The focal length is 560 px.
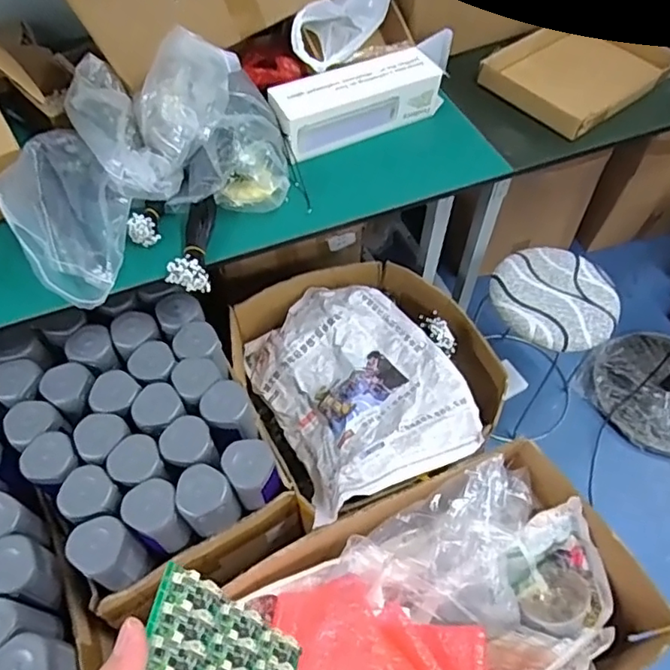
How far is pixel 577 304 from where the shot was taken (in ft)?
4.20

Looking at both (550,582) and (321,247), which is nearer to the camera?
(550,582)

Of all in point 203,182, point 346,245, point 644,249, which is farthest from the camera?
point 644,249

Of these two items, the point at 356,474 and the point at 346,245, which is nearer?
the point at 356,474

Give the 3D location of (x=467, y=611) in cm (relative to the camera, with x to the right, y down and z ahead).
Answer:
(22.4, 46.7, 95.1)

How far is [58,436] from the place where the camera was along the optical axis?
0.93 m

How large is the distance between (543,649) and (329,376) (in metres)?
0.61

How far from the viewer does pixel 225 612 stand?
1.139 ft

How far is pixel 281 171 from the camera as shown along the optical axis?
1.05m

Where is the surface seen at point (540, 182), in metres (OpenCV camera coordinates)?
(0.624, -0.465, 1.707)

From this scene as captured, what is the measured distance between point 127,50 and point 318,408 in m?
0.78

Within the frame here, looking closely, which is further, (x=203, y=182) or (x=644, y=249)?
(x=644, y=249)

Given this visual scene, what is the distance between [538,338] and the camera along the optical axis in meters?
1.25

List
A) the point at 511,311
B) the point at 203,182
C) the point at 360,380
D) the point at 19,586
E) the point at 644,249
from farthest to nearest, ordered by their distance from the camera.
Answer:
1. the point at 644,249
2. the point at 511,311
3. the point at 360,380
4. the point at 203,182
5. the point at 19,586

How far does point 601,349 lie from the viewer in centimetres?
176.0

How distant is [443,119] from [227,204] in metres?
0.51

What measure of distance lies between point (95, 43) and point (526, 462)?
1115mm

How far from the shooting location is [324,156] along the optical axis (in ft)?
3.69

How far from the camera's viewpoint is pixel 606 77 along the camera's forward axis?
125.6 centimetres

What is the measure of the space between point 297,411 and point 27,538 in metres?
0.52

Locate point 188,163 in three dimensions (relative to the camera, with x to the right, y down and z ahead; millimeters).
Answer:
(-265, -312, 1020)

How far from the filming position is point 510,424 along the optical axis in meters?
1.60

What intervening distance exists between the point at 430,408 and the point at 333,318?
30.5 cm
